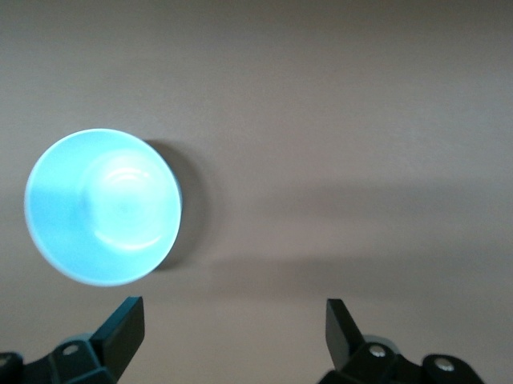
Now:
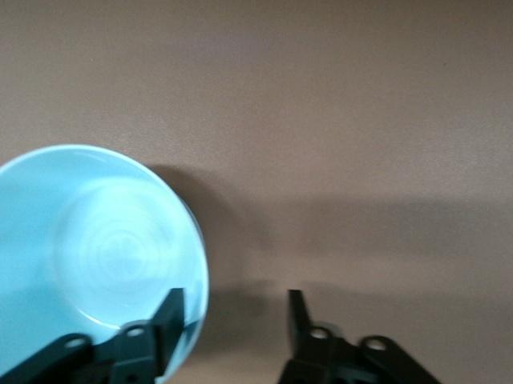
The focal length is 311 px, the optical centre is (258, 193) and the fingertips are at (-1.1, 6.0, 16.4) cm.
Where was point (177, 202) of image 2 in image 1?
[167, 165]
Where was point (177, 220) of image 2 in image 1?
[168, 178]
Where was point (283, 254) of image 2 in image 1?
[243, 212]
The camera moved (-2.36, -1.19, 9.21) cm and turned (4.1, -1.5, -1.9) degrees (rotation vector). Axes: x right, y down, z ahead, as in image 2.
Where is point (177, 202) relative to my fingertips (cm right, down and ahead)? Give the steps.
Same point in image 1: (167, 165)
Lens distortion: small, but the point shifts too little to triangulate reliably
Depth ≈ 15.7 cm
Right of the camera = (x - centre x) · depth / focal length = (177 - 258) · 15.7 / 311 = -4.1 cm
Down from the camera = (y - centre y) · depth / focal length = (202 - 193) · 15.7 / 311 = 0.5 cm
From the fingertips = (right, down, depth) - fingertips = (-4.1, 0.5, 15.7) - (-1.1, 6.0, 16.4) = (-3.0, -5.5, -0.7) cm
Between the fingers? no
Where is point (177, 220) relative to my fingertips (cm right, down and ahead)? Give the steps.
Same point in image 1: (168, 178)
Lens distortion: small
With the camera's turn undone = (168, 178) rotated by (-4.1, 1.5, 1.9) degrees = (177, 197)
Disparity in y = 197 - 220 = -23 px
Pixels from centre = 197 - 193 = 4 px
Depth = (focal length · move down - pixels from centre · move ahead) / disparity = (311 · (-1.19) - 4 · 9.21) / (-23) = (-370.09 - 36.84) / (-23) = -406.93 / (-23) = 17.7 cm
Right of the camera = (x - centre x) · depth / focal length = (177 - 258) · 17.7 / 311 = -4.6 cm
Down from the camera = (y - centre y) · depth / focal length = (220 - 193) · 17.7 / 311 = 1.5 cm
From the fingertips = (right, down, depth) - fingertips = (-4.6, 1.5, 17.7) - (-1.1, 6.0, 16.4) = (-3.5, -4.5, 1.3) cm
Between the fingers? no
